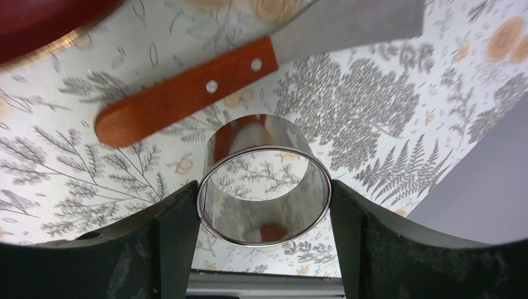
side offset from the jaws to the red plate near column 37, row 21:
left by 10.6 cm
the red plate z-depth:
12.4 cm
